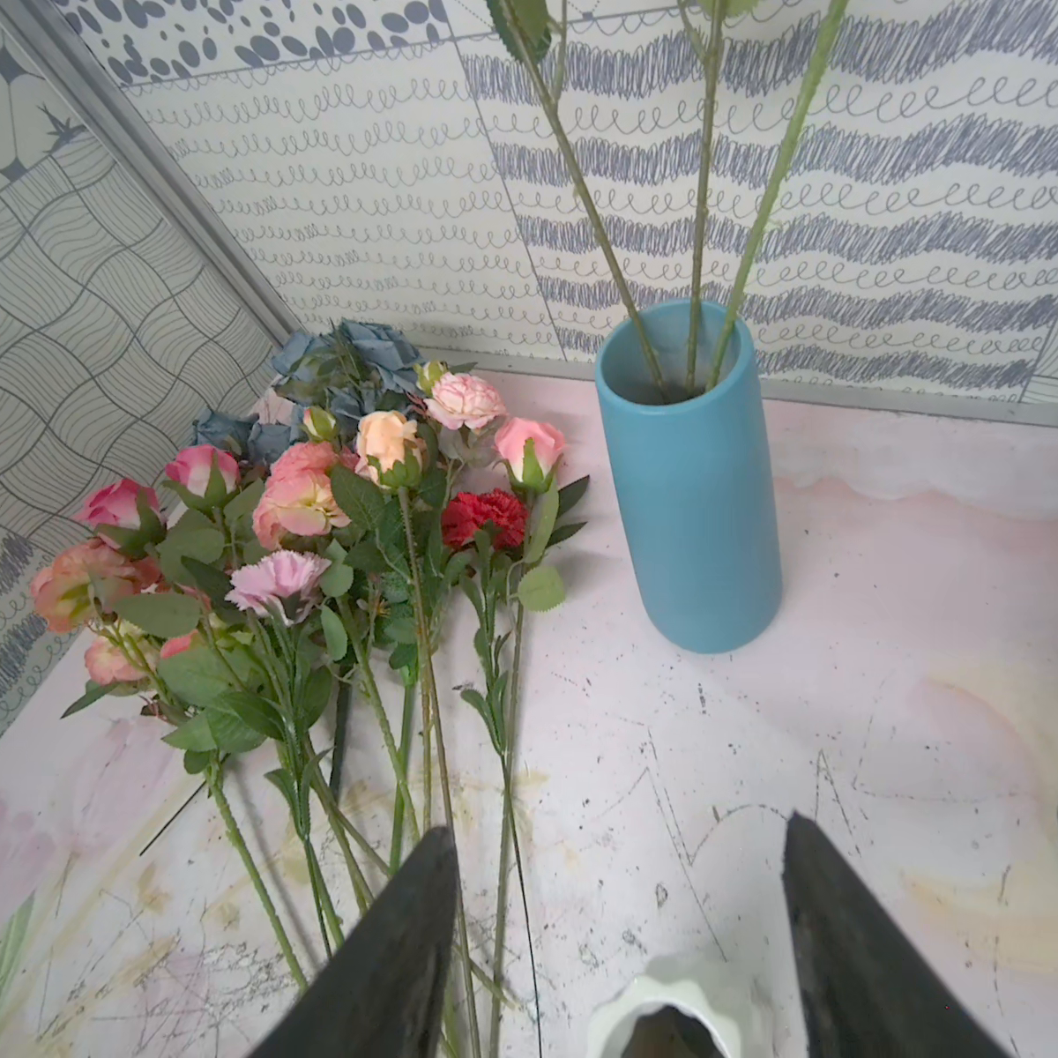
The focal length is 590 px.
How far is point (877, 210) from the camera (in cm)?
40.0
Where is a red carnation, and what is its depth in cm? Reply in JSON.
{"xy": [485, 517], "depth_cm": 44.6}
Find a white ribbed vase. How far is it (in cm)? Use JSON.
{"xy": [679, 995], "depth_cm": 17.2}
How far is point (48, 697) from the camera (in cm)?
52.4
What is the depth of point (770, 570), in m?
0.363
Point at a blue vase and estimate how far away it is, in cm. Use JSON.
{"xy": [688, 495], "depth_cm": 27.7}
